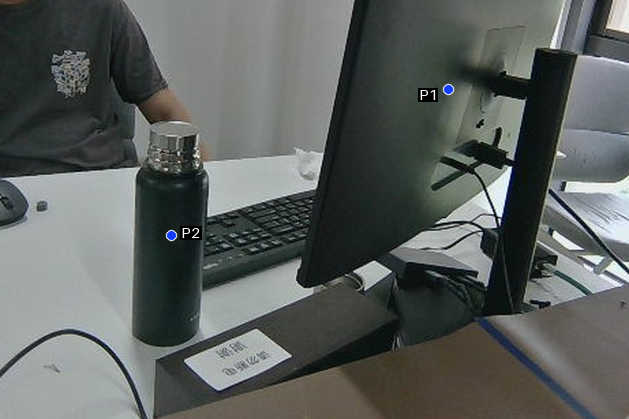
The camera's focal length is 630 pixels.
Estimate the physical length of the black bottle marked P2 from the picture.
Roughly 234 mm
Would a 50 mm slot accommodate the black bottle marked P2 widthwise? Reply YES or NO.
NO
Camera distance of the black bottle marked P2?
Roughly 606 mm
